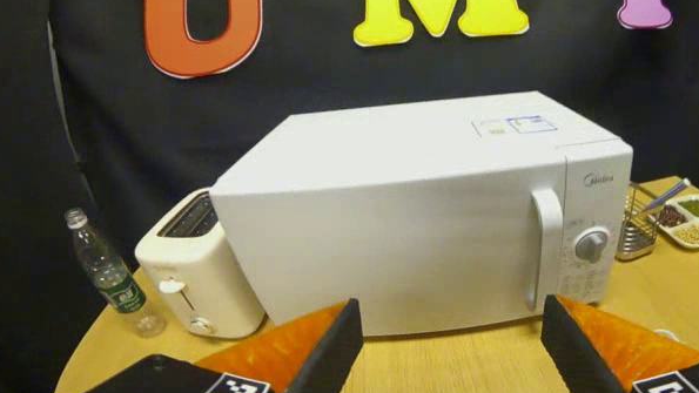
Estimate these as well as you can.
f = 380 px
<question>Is the gap between the camera and the surface at (423, 317) smaller than 20 centimeters?
[1] Yes [2] No</question>
<answer>[2]</answer>
<question>what is distance between the microwave at (415, 216) and the surface at (423, 317)
[1] 15 centimeters [2] 8 centimeters</question>
<answer>[1]</answer>
<question>Need the closer of the surface at (381, 6) and the microwave at (415, 216) to the camera.
[1] the microwave at (415, 216) [2] the surface at (381, 6)</question>
<answer>[1]</answer>
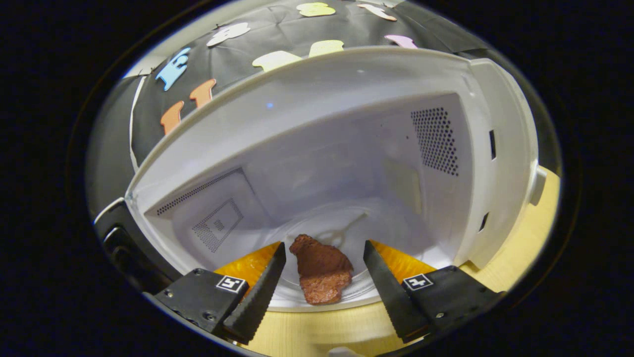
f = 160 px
<question>Is the gap between the camera and the brown food at (321, 270) smaller than 36 centimeters?
[1] No [2] Yes</question>
<answer>[2]</answer>
<question>what is distance between the surface at (219, 88) and the brown food at (321, 270)
[1] 16 centimeters [2] 64 centimeters [3] 32 centimeters</question>
<answer>[2]</answer>
<question>Need the closer of the surface at (321, 229) and the surface at (366, 288) to the camera.
[1] the surface at (321, 229) [2] the surface at (366, 288)</question>
<answer>[2]</answer>
